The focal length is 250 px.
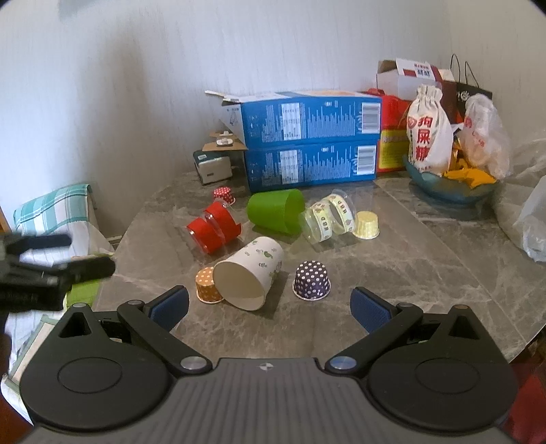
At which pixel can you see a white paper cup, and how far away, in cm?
[250,277], 27.0 cm

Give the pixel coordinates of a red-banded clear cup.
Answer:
(214, 230)

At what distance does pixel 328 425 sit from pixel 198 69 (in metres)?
0.793

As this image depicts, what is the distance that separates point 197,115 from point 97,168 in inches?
15.59

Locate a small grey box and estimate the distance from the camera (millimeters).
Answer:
(213,167), 635 millimeters

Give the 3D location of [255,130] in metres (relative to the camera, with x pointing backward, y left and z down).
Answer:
(-0.486, 0.027, -0.195)

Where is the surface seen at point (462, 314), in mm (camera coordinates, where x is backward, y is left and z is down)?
(-69, -71, 32)

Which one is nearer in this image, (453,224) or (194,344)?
(194,344)

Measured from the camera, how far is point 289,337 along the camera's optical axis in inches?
10.25

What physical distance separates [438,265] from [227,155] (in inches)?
21.45

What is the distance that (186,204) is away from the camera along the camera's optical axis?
564 millimetres

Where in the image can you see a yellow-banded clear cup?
(327, 218)

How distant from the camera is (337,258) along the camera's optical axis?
360 mm

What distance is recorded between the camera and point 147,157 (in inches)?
28.69

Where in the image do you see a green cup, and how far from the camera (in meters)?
[274,212], 0.396 meters

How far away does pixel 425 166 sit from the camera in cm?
42.8

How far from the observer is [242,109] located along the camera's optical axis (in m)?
0.461

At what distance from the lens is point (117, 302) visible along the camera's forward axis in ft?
1.057

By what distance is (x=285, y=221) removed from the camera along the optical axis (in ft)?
1.299

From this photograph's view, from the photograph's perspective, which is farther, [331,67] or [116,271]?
[331,67]

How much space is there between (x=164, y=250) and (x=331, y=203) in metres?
0.292

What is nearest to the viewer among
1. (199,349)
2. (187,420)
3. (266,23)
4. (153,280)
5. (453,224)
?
(187,420)

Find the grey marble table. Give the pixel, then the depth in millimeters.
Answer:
(426, 266), 316 millimeters
